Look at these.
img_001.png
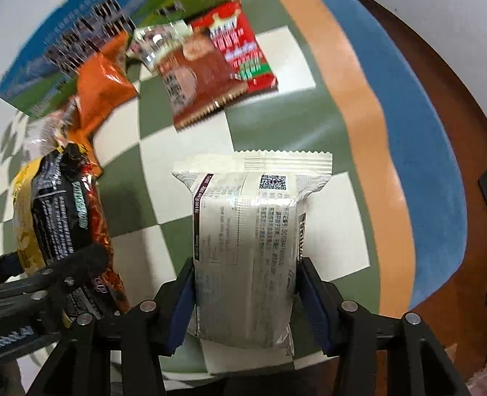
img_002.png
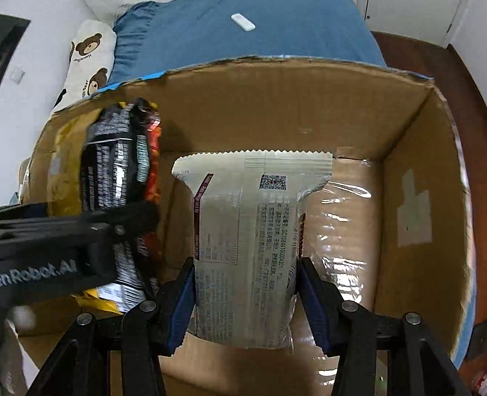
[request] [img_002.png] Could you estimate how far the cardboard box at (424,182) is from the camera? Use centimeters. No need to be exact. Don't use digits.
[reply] ten centimetres
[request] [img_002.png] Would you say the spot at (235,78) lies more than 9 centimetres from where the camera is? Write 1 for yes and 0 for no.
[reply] 1
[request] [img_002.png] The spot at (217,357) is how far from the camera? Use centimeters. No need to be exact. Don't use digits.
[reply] fifteen centimetres
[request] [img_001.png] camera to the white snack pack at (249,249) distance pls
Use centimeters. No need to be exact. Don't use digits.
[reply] nine centimetres
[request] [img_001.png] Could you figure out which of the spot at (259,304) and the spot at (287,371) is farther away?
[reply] the spot at (287,371)
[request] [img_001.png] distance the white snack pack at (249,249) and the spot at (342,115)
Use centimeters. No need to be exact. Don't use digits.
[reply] ten centimetres
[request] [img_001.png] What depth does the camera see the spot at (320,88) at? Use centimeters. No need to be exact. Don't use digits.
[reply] thirteen centimetres
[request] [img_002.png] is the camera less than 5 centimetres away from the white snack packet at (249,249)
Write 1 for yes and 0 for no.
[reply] 0
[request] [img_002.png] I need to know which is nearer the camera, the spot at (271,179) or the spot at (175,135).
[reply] the spot at (271,179)
